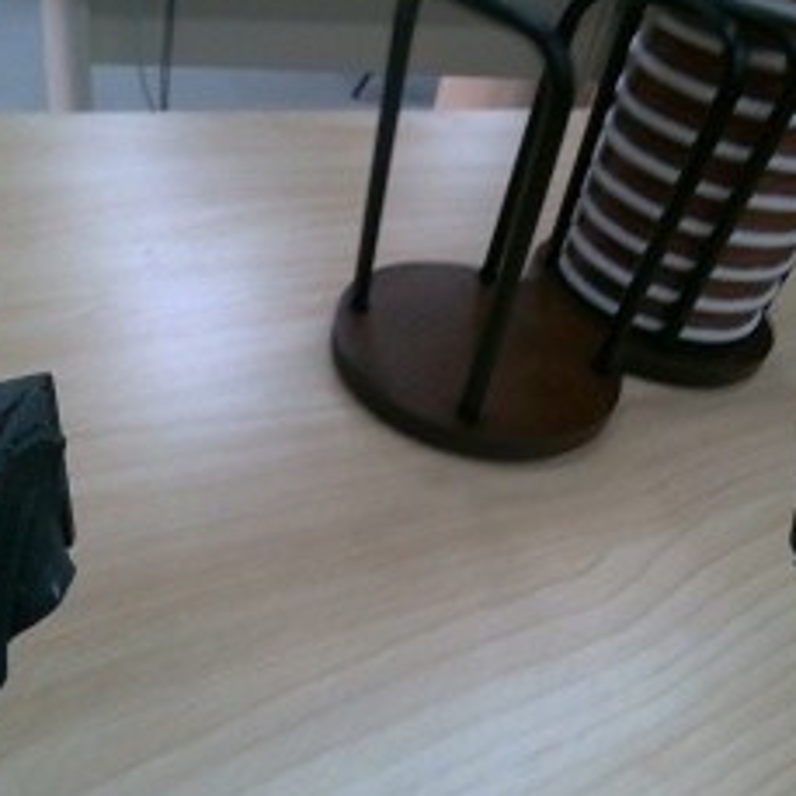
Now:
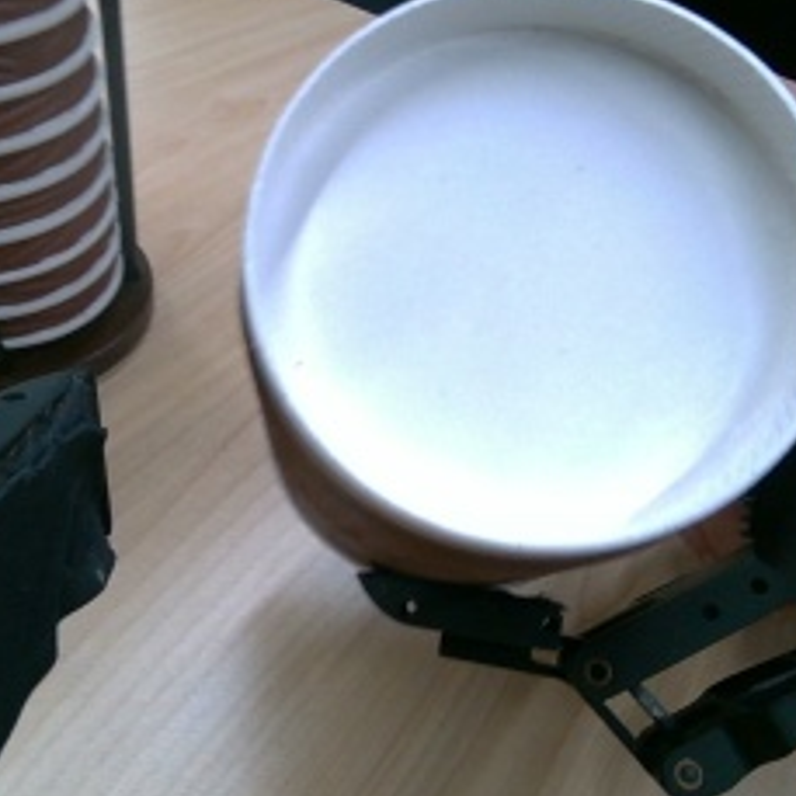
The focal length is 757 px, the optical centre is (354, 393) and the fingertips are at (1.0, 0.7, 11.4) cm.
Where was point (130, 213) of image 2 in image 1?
[790, 270]
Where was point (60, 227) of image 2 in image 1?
[753, 249]
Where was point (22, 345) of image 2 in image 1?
[649, 328]
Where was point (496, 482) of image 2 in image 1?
out of view
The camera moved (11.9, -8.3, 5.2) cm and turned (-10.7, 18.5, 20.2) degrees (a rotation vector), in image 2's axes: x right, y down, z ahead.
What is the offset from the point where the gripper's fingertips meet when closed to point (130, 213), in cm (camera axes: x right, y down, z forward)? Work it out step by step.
In image 1: (790, 270)
Lens distortion: small
With the camera's turn undone = (790, 270) rotated by (10.7, -18.5, -20.2) degrees = (441, 45)
Shift in x = 441 - 130 = 311 px
Pixels from centre = 441 - 354 = 87 px
Depth = (focal length * move right - pixels from centre * move ahead) / shift = (757 * 11.9 - 87 * 5.2) / 311 = (9008.3 - 452.4) / 311 = 8555.9 / 311 = 27.5 cm
Right of the camera = (x - centre x) * depth / focal length = (130 - 354) * 27.5 / 757 = -8.1 cm
Down from the camera = (y - centre y) * depth / focal length = (213 - 393) * 27.5 / 757 = -6.5 cm
Offset = (right, down, depth) - fingertips = (-8.1, -6.5, 27.5) - (1.0, 0.7, 11.4) = (-9.1, -7.2, 16.1) cm
If I closed now, would that point be between the fingertips? no
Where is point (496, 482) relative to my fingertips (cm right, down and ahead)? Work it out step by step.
In image 1: out of view, so can't triangulate
Estimated depth: about 10.2 cm
Right of the camera = (x - centre x) * depth / focal length = (496 - 354) * 10.2 / 757 = 1.9 cm
Down from the camera = (y - centre y) * depth / focal length = (482 - 393) * 10.2 / 757 = 1.2 cm
Offset = (right, down, depth) - fingertips = (1.9, 1.2, 10.2) - (1.0, 0.7, 11.4) = (0.9, 0.5, -1.2) cm
If I closed now, would that point be between the fingertips? yes
